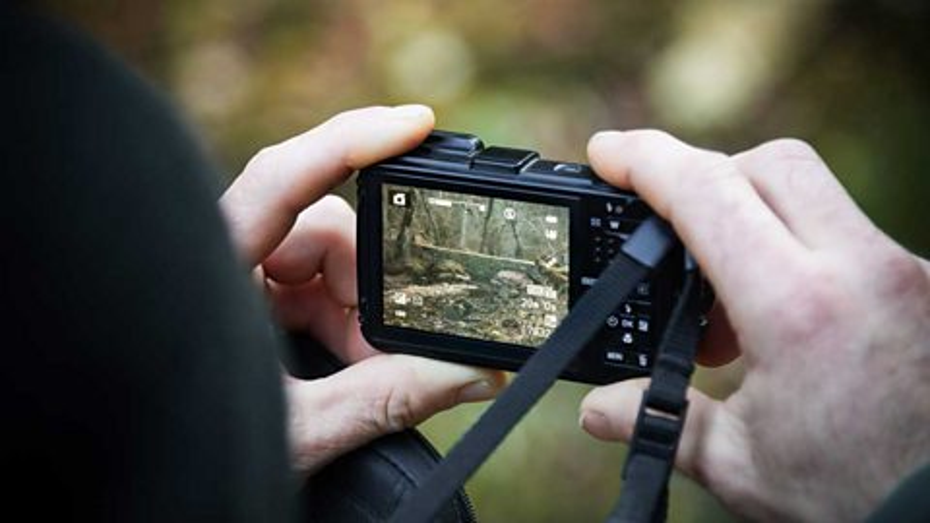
How long do you think the digital camera at column 500, row 260 is?
[A] 55.0 cm
[B] 17.5 cm
[C] 9.9 cm
[D] 31.1 cm
-> [C] 9.9 cm
How far off is the digital camera at column 500, row 260 from whoever took this picture?
[A] 78.8 cm
[B] 37.6 cm
-> [A] 78.8 cm
